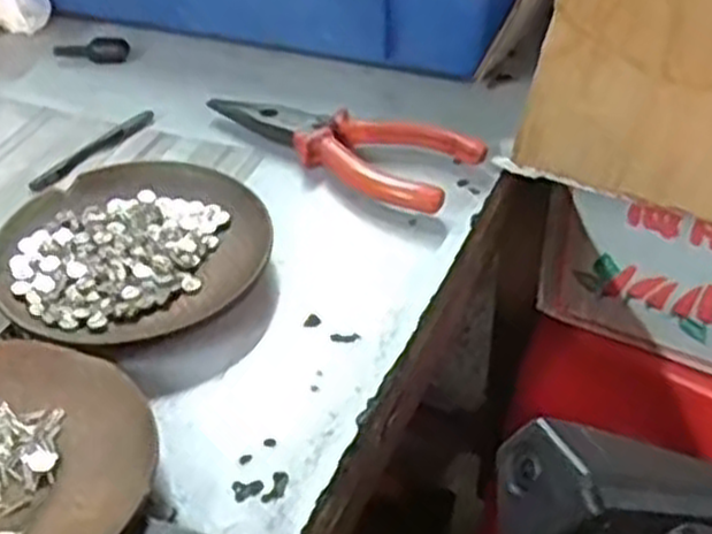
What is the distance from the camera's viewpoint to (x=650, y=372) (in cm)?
54.2

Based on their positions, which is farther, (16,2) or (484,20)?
(16,2)

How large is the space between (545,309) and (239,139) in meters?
0.220

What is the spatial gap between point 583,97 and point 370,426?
18.5 centimetres

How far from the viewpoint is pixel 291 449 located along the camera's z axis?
320mm

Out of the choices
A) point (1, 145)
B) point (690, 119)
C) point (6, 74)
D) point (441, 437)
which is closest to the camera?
point (690, 119)

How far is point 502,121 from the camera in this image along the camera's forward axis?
499 mm

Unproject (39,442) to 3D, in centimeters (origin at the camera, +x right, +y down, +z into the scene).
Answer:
(-10.7, 5.9, 31.2)

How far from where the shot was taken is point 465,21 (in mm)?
481

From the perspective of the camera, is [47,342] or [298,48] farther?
[298,48]

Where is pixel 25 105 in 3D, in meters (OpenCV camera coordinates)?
(-0.180, -0.088, 0.503)

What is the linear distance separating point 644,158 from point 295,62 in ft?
0.710

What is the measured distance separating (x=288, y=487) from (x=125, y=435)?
0.057 m

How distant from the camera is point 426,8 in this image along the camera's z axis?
0.483 metres

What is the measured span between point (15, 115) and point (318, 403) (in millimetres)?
267

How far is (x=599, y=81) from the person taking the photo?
0.414 meters

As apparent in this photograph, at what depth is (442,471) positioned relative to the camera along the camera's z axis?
3.009 feet

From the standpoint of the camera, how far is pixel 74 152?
0.468m

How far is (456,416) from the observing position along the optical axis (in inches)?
34.94

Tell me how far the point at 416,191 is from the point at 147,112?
0.164 m

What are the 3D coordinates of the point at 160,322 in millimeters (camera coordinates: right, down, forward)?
(-77, 22, 360)

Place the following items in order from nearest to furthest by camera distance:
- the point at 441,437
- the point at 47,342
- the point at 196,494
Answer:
the point at 196,494 → the point at 47,342 → the point at 441,437

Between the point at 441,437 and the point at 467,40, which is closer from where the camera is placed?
the point at 467,40
